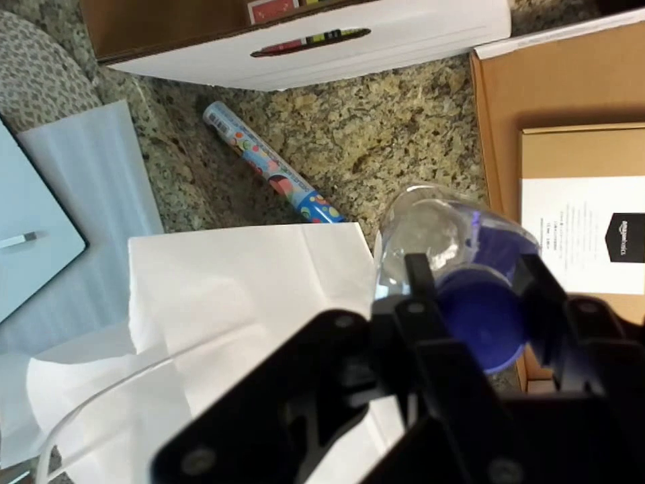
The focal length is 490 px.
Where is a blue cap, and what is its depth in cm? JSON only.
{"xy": [478, 301], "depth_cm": 14.9}
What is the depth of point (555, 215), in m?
0.535
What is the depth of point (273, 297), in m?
0.385
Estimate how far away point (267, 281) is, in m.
0.387
